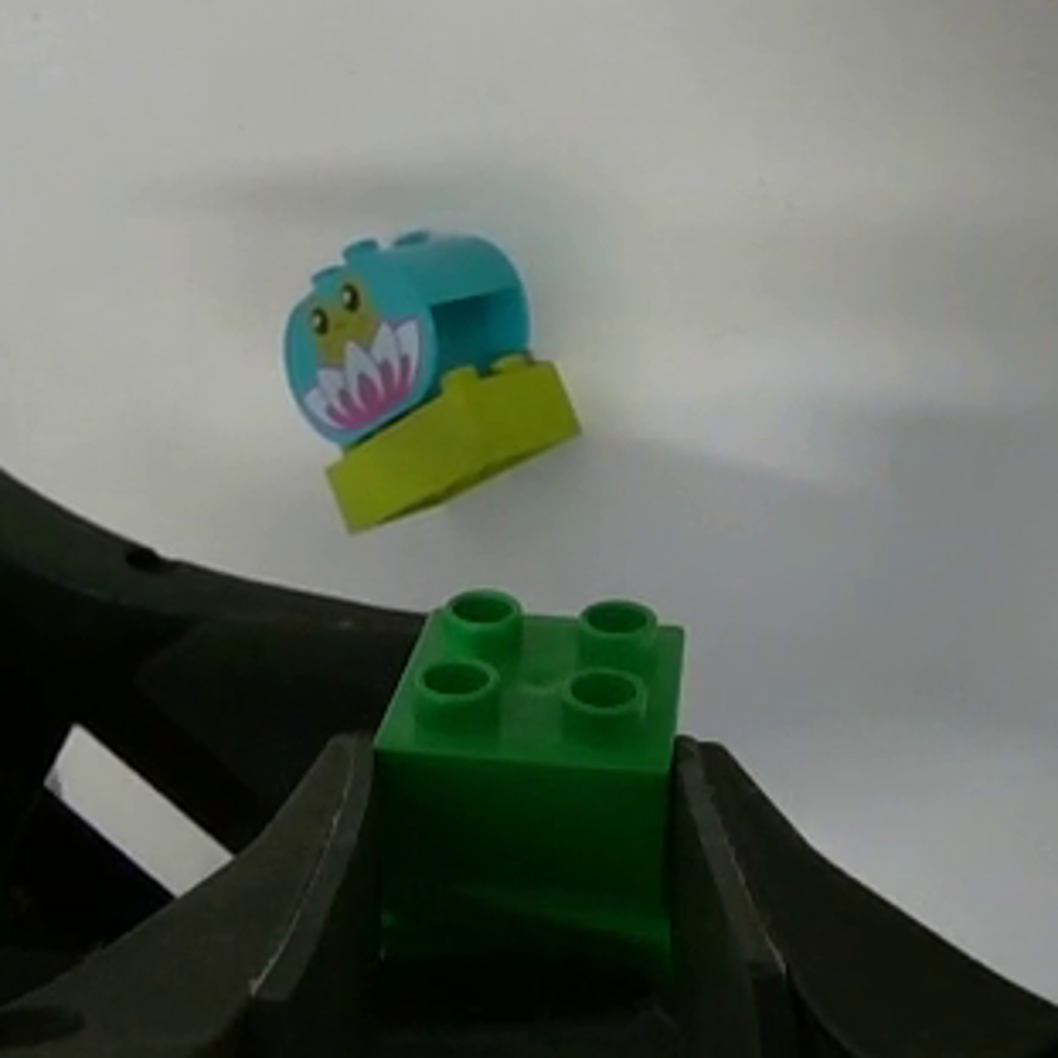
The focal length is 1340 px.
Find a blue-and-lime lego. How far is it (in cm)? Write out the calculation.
Location: (409, 365)
Edges: (369, 242), (466, 485)
Apparent size = √((466 − 369)² + (485 − 242)²) = 262 px
Actual size ≈ 6.2 cm
Depth = focal length × actual size / apparent size = 1340 × 6.2 / 262 = 31.7 cm
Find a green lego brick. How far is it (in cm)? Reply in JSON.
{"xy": [529, 729], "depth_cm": 13.9}
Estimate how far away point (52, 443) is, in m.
0.533
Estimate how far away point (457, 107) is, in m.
0.322
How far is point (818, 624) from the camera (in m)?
0.292
